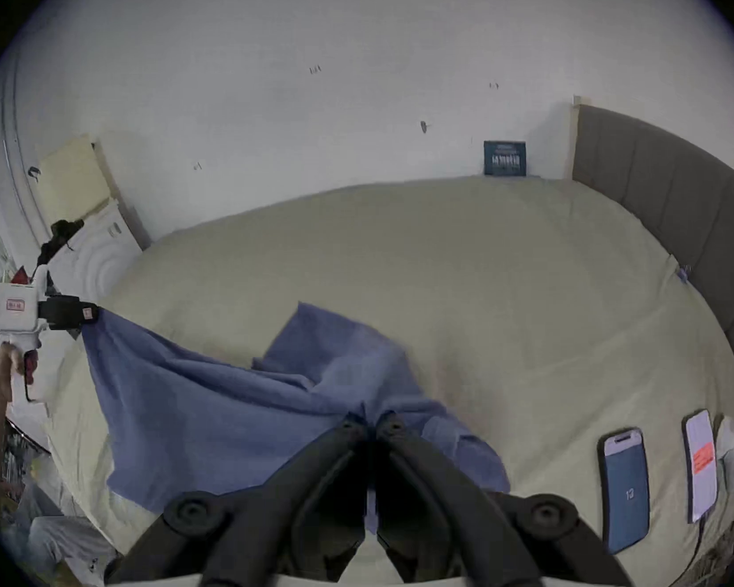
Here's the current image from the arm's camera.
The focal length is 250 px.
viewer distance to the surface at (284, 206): 0.91 m
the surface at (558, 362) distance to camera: 0.26 m
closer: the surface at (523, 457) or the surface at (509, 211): The surface at (523, 457)
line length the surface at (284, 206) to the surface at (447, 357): 0.85 m
